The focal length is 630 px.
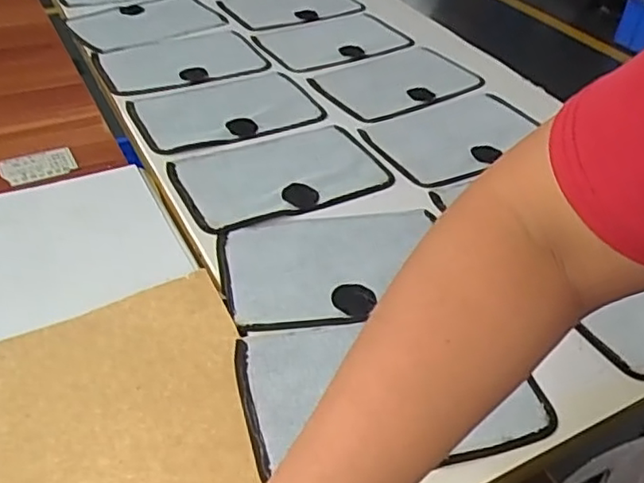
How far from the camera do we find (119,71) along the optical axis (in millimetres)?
828

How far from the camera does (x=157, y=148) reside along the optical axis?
2.306 ft

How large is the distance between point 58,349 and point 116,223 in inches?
6.25

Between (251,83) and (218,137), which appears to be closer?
(218,137)

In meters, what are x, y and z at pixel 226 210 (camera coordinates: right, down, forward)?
(-0.094, -0.031, 0.617)

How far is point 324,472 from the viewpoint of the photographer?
262mm

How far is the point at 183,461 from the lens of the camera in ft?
1.41

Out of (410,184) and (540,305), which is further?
(410,184)

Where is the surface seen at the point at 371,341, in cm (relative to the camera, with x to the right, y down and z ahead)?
(2.2, 4.4, 27.8)

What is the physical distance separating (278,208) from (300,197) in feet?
0.10

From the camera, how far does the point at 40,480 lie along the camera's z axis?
0.42m

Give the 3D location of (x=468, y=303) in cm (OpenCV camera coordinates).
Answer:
(6.1, 2.6, 26.3)

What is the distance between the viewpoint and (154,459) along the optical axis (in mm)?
429

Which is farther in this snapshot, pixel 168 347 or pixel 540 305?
pixel 168 347

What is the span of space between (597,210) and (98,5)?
3.135ft

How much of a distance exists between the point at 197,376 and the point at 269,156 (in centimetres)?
30.1

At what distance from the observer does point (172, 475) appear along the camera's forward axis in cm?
42.2

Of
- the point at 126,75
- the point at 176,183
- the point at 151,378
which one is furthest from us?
the point at 126,75

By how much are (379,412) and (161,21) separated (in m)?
0.85

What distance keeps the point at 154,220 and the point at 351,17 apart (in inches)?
21.62

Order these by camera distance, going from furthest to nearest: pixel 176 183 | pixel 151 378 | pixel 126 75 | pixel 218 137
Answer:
pixel 126 75
pixel 218 137
pixel 176 183
pixel 151 378

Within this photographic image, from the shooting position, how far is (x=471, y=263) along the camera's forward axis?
0.871 ft

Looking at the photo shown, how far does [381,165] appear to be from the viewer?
2.292 feet
